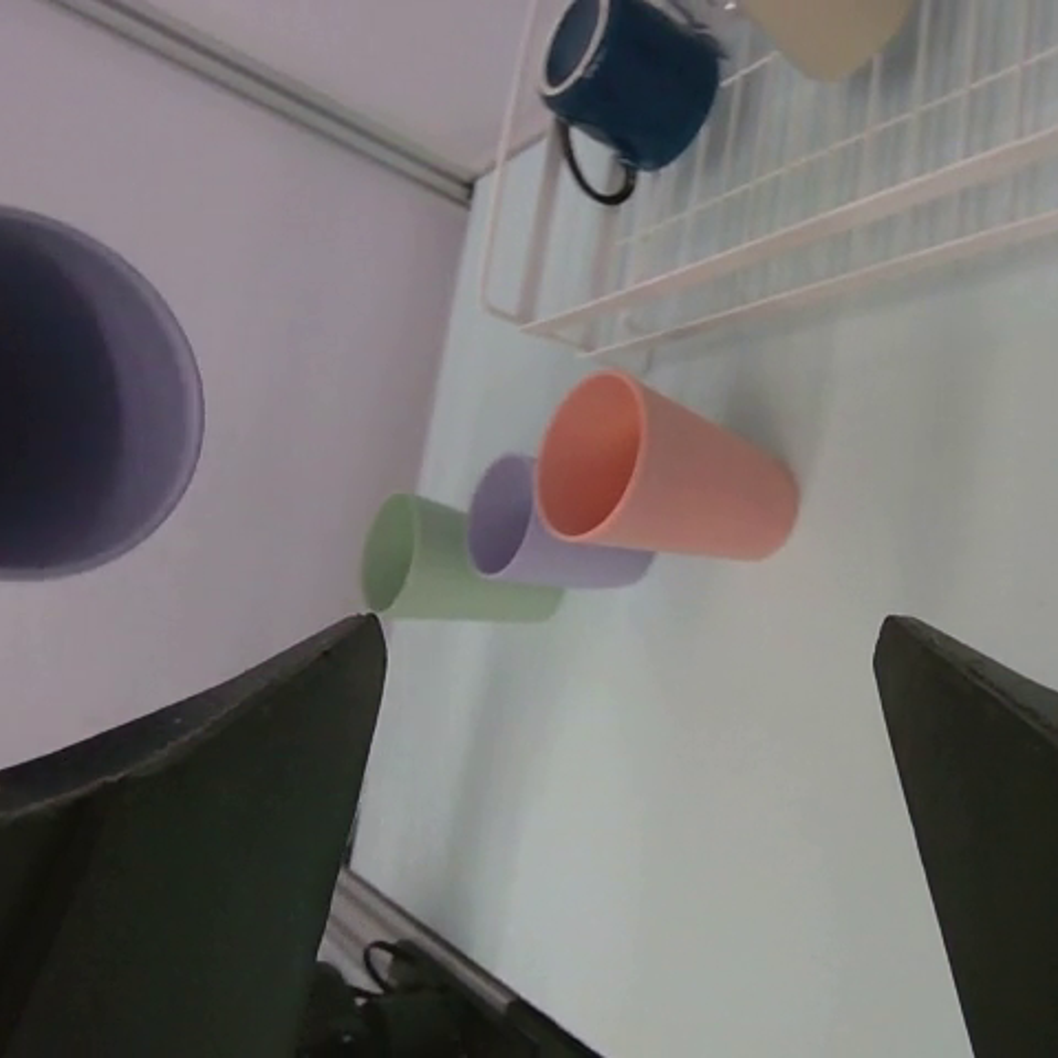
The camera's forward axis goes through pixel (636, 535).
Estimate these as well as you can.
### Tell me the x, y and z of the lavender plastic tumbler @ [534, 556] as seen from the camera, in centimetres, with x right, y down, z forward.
(-5.8, 1.3, 49.6)

